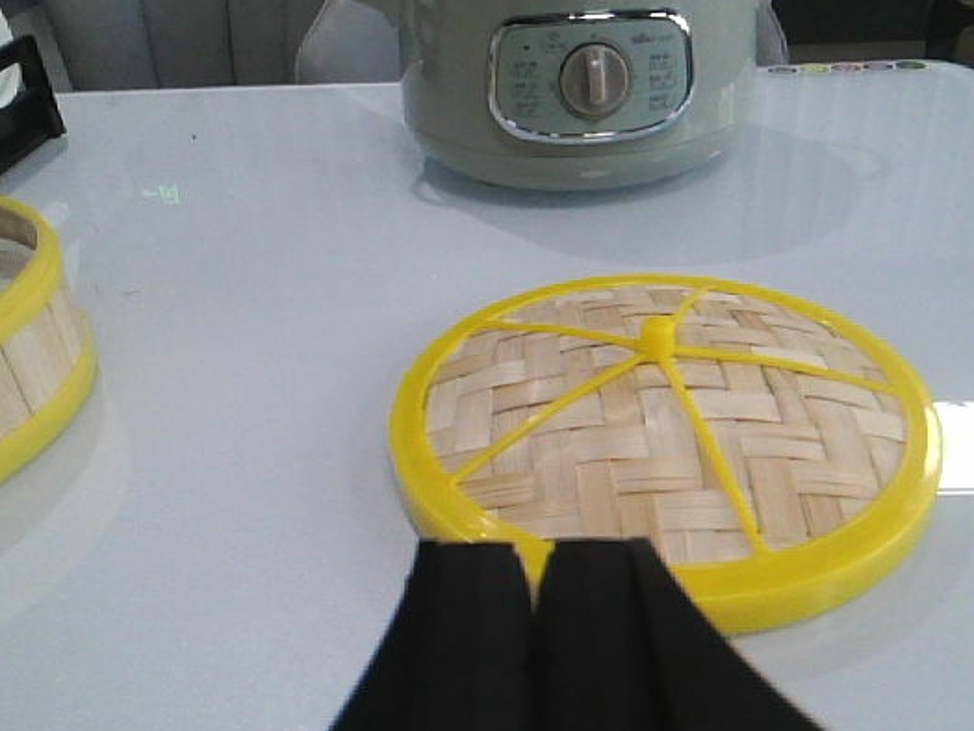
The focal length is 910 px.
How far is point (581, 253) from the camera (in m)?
0.55
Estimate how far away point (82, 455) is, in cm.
40.1
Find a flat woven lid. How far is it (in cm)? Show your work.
Location: (665, 425)
Edges: (412, 369), (929, 511)
Span in the image = √((929 − 412)² + (511 − 369)²) = 536 px
Real span ≈ 21.6 cm
Depth = focal length × real span ÷ span in the image = 910 × 21.6 ÷ 536 = 36.7 cm
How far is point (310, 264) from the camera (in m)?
0.55
